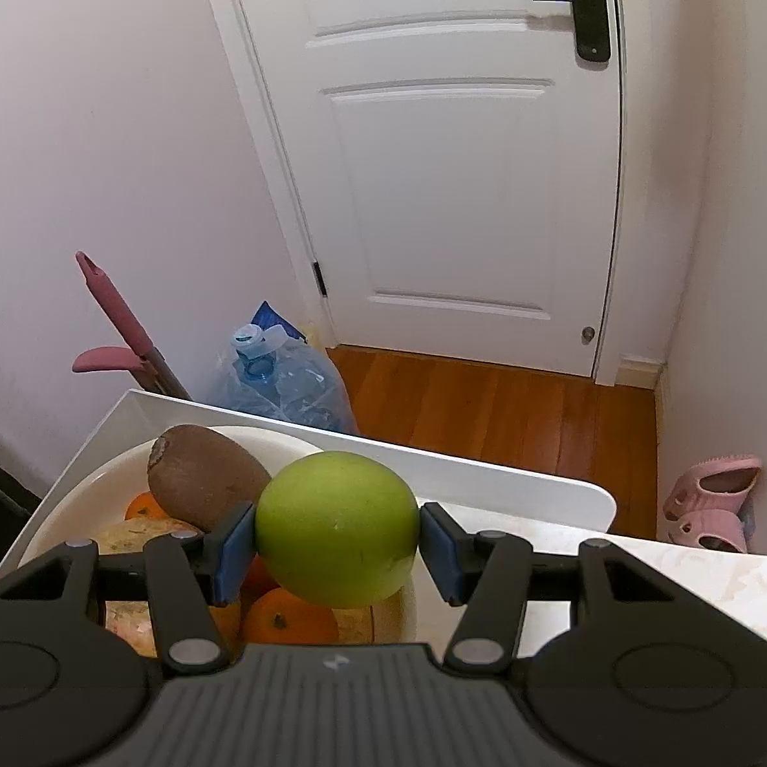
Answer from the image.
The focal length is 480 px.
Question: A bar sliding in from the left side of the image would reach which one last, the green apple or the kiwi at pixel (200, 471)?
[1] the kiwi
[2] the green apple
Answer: 2

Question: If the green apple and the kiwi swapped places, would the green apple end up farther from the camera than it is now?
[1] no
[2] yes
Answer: 2

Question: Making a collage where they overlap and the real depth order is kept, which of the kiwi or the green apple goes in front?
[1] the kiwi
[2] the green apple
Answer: 2

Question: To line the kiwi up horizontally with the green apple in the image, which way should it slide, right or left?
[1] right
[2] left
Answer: 1

